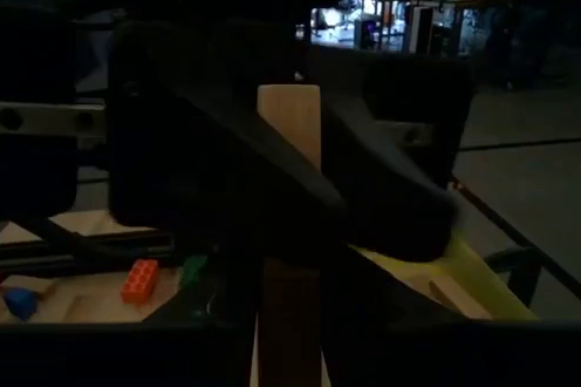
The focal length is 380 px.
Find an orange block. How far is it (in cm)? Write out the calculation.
Position in the image: (142, 280)
Edges: (130, 303), (153, 259)
Apparent size = √((153 - 130)² + (303 - 259)²) = 50 px
Actual size ≈ 6.7 cm
Depth = focal length · actual size / apparent size = 380 · 6.7 / 50 = 50.9 cm
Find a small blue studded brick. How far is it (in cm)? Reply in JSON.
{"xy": [19, 298], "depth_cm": 48.3}
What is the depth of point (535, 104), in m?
3.51
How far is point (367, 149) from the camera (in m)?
0.08
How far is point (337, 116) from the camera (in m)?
0.10
